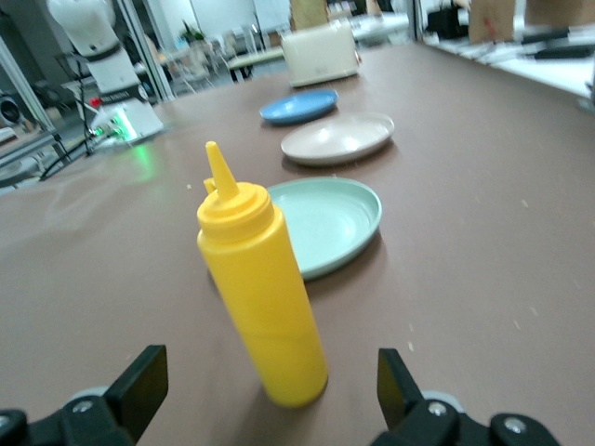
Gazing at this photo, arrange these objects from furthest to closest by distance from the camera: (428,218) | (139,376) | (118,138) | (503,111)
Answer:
(118,138)
(503,111)
(428,218)
(139,376)

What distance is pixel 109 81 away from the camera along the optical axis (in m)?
0.99

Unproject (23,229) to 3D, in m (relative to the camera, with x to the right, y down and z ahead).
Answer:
(-0.489, 0.010, 0.631)

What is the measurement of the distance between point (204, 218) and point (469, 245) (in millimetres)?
266

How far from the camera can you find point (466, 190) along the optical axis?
42.8cm

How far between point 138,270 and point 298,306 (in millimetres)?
294

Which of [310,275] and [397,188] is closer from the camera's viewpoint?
[310,275]

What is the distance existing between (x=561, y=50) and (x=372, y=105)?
493 mm

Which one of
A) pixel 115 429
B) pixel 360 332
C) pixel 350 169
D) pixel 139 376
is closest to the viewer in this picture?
pixel 115 429

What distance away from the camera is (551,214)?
0.35 m

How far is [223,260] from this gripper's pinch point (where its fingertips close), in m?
0.05

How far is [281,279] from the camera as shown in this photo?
0.629 ft

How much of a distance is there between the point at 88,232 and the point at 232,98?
0.87 metres

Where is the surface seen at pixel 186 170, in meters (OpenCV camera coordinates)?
(-0.227, -0.108, 0.718)

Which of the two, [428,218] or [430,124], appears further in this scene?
[430,124]

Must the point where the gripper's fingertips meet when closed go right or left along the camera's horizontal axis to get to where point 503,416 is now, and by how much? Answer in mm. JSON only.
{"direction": "right", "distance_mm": 67}

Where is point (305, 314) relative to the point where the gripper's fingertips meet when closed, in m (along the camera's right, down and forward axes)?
(0.014, -0.005, 0.054)

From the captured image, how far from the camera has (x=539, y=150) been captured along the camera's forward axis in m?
0.47

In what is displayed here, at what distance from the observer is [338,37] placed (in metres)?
1.11

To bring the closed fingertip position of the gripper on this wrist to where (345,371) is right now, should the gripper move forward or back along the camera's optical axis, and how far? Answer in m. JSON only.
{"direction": "forward", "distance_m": 0.091}

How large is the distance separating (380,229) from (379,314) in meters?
0.13

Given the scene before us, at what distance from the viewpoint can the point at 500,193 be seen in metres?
0.40

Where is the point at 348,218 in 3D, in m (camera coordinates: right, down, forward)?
(0.056, -0.007, 0.418)

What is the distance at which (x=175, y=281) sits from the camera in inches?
15.63

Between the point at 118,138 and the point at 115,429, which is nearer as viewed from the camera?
the point at 115,429

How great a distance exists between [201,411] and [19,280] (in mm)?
383

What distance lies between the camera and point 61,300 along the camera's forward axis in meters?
0.41
